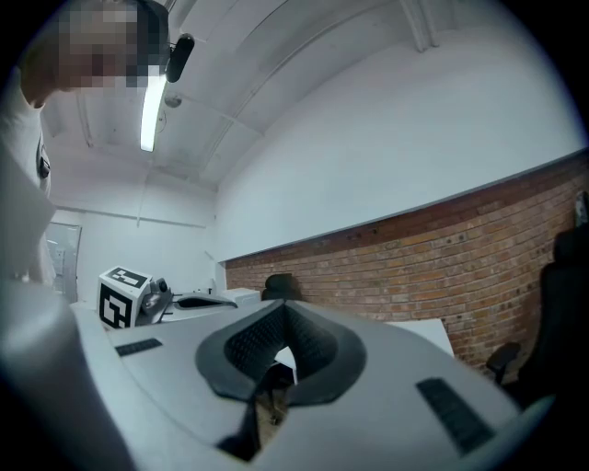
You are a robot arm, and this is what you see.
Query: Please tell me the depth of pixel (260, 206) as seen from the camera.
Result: About 1.50 m from the camera.
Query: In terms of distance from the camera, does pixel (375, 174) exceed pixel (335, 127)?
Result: No
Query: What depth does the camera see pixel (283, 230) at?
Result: Approximately 1.23 m.
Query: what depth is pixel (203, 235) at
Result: Close to 2.26 m.
